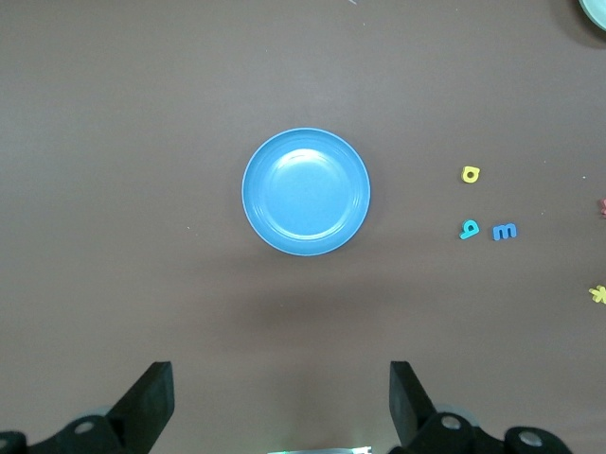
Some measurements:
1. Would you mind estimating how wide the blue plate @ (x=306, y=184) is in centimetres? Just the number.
19.6
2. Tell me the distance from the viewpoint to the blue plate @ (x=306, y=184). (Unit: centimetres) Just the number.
58.1
